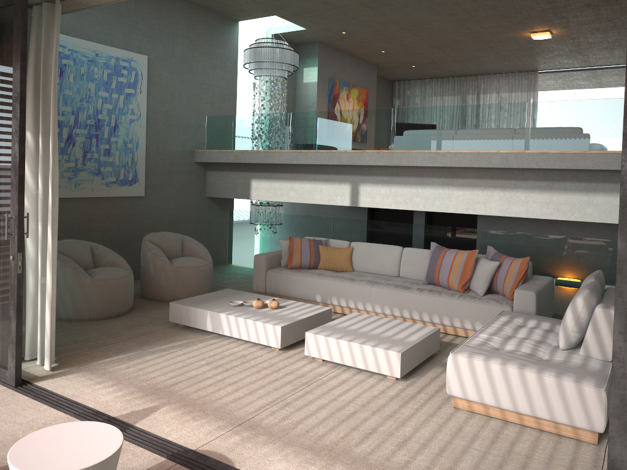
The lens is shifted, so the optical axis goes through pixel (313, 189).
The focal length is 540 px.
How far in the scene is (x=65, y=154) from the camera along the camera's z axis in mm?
6882

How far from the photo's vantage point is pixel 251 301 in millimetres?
5672

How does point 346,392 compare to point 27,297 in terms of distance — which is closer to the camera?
point 346,392

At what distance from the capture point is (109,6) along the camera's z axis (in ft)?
24.2

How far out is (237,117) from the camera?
338 inches

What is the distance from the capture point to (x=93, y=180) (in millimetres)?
7238

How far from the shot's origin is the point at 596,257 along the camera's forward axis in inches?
251

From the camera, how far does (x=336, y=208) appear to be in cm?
964

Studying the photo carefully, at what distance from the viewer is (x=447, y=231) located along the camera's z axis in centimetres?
735

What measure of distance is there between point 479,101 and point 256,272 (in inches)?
358

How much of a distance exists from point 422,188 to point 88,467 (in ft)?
17.8

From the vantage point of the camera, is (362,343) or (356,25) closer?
(362,343)

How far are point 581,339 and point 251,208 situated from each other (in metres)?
6.57

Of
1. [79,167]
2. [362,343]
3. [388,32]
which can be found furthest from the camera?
[388,32]

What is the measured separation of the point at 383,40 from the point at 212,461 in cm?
897

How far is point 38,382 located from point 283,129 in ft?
16.2

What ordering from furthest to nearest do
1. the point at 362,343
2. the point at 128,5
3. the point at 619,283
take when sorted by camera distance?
1. the point at 128,5
2. the point at 362,343
3. the point at 619,283

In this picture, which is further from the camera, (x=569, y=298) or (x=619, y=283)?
(x=569, y=298)

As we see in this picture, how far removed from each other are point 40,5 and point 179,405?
10.9 feet

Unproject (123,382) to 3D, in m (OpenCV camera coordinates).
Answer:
(-1.45, 1.47, 4.12)

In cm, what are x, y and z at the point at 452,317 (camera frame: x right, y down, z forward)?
(143, 131, 556)

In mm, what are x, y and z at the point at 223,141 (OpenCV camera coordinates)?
(-1459, -785, 8742)

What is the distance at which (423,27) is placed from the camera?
9585mm
